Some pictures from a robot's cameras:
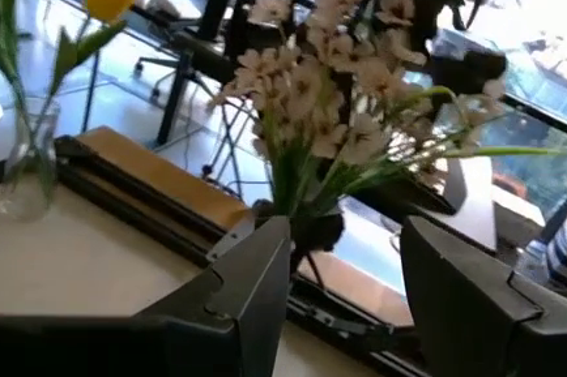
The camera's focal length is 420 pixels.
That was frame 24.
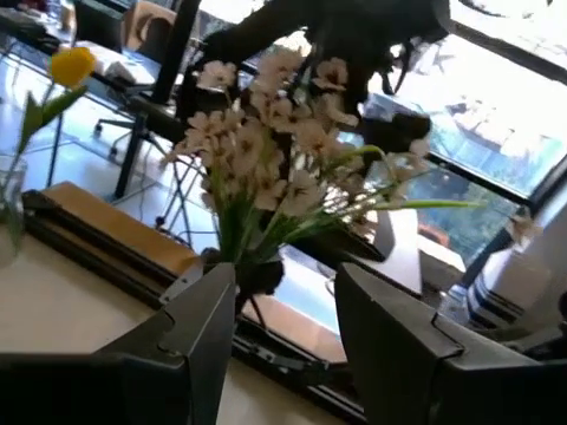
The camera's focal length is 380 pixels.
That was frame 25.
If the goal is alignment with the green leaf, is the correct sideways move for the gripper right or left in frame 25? left
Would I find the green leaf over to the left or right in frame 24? left
